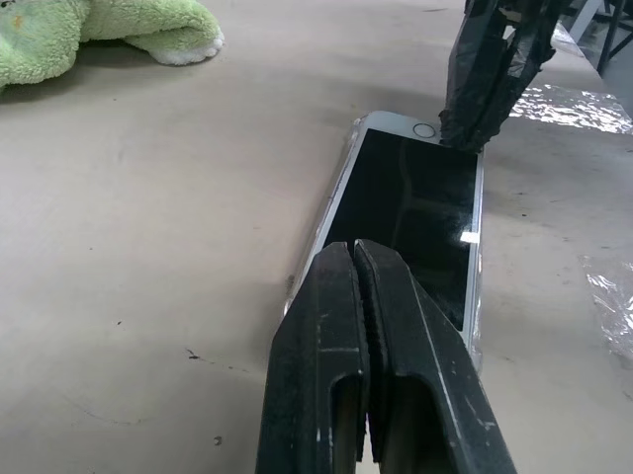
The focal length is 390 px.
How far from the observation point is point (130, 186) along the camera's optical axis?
0.161m

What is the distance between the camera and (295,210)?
16.0 centimetres

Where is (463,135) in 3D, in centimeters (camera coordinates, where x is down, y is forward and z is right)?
(-4.5, 16.8, 6.3)

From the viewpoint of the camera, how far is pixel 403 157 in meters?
0.178

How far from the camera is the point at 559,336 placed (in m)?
0.132

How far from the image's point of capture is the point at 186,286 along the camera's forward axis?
0.132m

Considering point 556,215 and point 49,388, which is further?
point 556,215

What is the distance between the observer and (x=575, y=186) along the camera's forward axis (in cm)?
18.5

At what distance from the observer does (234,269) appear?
0.454 feet

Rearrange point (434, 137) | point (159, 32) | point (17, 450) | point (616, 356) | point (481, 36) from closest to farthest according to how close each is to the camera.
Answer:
point (17, 450) → point (616, 356) → point (481, 36) → point (434, 137) → point (159, 32)

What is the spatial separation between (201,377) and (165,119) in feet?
0.443

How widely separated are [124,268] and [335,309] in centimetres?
9.8

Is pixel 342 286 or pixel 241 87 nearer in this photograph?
pixel 342 286

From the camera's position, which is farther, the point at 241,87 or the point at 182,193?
the point at 241,87

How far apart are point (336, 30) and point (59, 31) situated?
0.176m

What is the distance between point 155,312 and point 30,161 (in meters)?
0.100

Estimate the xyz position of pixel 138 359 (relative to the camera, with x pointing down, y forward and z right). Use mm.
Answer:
(36, 114, -53)

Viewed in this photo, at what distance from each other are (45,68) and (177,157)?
0.077 metres

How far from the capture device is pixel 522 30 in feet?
0.505

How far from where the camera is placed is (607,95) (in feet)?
0.820

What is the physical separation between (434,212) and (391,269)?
0.090 meters

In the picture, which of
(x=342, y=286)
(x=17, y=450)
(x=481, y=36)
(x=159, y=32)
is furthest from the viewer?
(x=159, y=32)

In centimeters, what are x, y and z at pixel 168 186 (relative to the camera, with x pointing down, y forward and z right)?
(-2.2, 16.3, -6.2)
